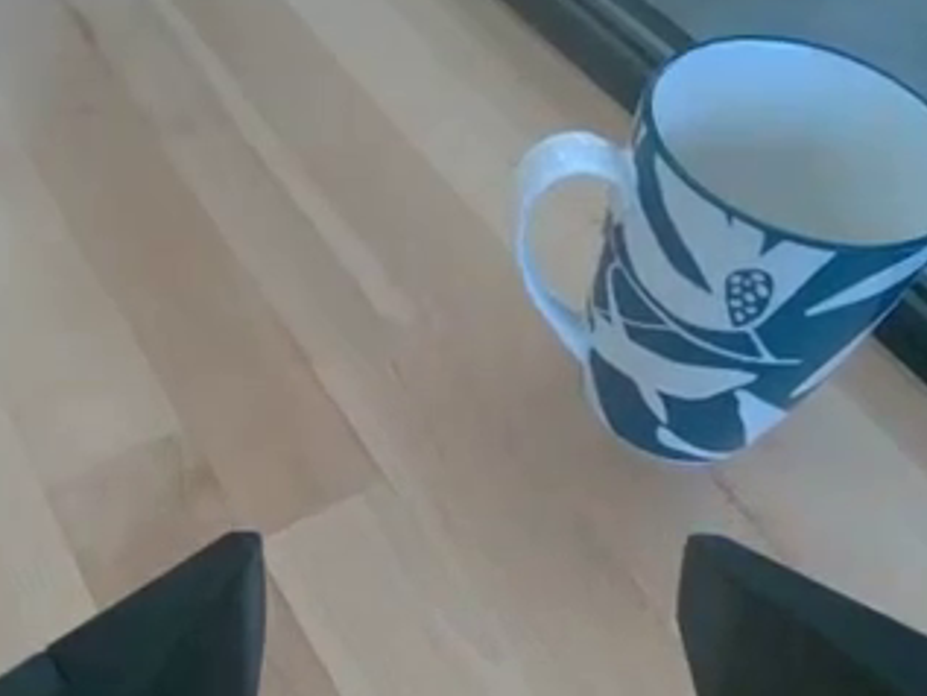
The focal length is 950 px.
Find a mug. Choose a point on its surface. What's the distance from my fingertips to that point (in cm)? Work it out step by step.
Where the fingertips would meet: pixel (475, 600), depth ≈ 10.9 cm
Mug: pixel (750, 250), depth ≈ 22.9 cm
Ahead = object depth - fingertip depth = 22.9 - 10.9 = 12.0 cm
Right of the fingertips ≈ 7.8 cm
Down from the fingertips ≈ -6.4 cm
Straight-line distance = √(ahead² + right² + down²) = √(12.0² + 7.8² + (-6.4)²) = 15.7 cm
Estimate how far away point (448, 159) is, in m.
0.396
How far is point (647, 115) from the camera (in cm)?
24.6
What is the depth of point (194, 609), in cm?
8.4
